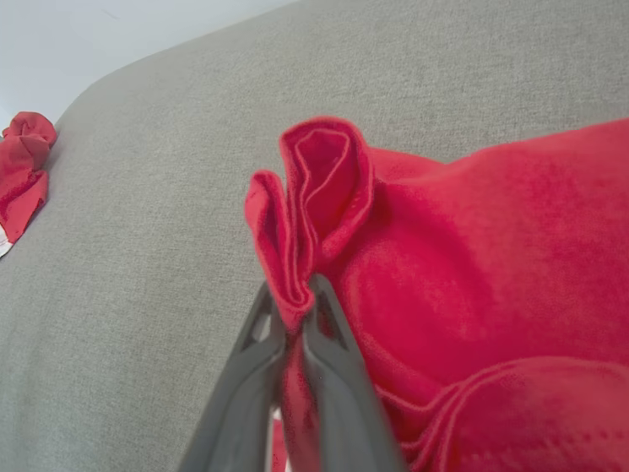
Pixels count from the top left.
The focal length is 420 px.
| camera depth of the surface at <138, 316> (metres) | 0.261 |
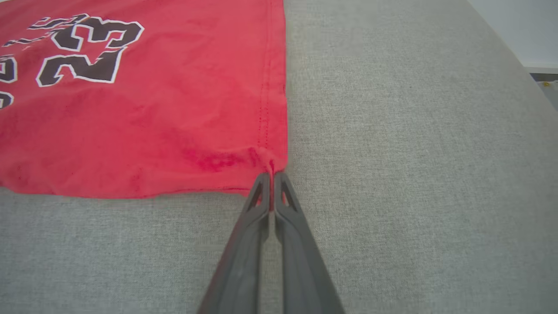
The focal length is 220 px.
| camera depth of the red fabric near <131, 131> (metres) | 0.161 |
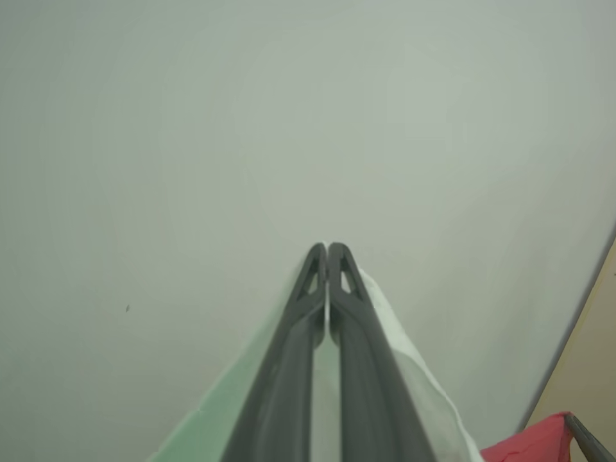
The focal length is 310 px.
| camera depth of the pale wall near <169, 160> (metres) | 0.414 |
